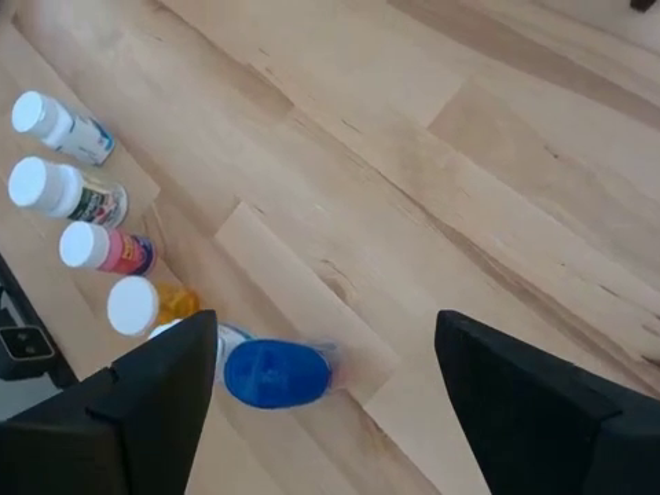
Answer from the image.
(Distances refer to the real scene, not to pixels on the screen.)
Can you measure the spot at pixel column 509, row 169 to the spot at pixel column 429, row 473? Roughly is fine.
roughly 22 cm

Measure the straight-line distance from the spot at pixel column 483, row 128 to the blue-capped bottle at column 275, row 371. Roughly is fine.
roughly 23 cm

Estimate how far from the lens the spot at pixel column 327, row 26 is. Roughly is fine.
Roughly 39 cm.

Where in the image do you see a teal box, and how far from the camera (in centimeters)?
I don't see a teal box.

